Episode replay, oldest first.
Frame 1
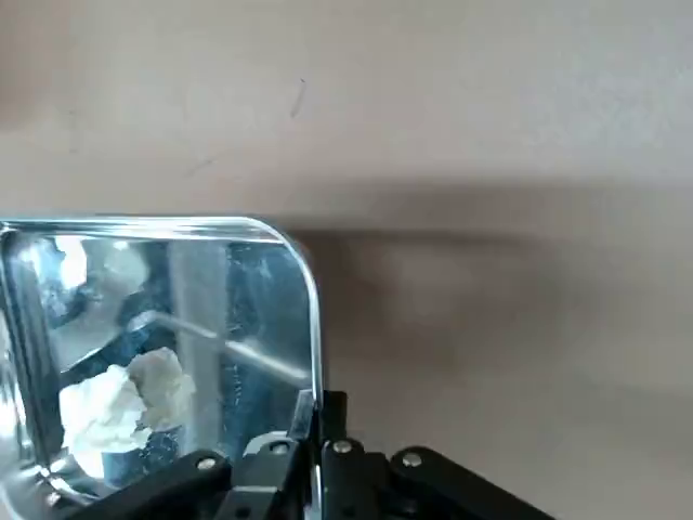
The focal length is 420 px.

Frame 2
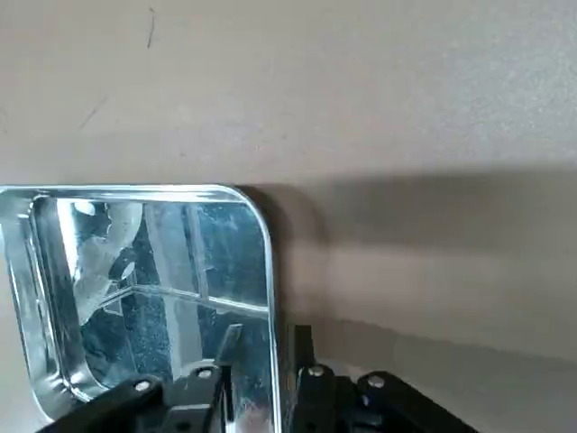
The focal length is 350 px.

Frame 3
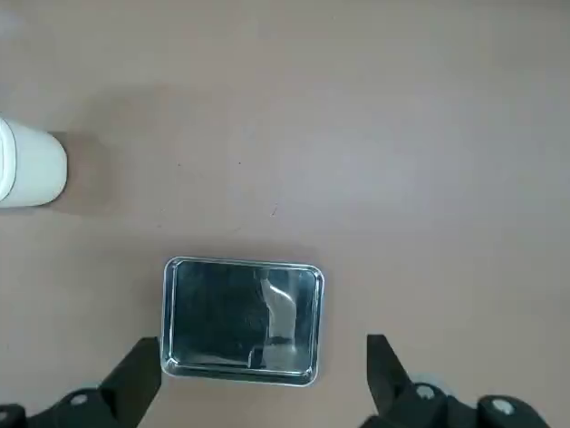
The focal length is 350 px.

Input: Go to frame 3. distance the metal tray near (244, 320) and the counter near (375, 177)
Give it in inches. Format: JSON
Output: {"estimate_in": 12.8}
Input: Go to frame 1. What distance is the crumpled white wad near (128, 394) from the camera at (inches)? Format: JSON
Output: {"estimate_in": 8.5}
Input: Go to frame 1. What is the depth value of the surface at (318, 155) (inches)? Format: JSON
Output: {"estimate_in": 9.0}
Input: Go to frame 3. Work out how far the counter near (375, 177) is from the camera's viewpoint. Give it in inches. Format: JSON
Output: {"estimate_in": 22.9}
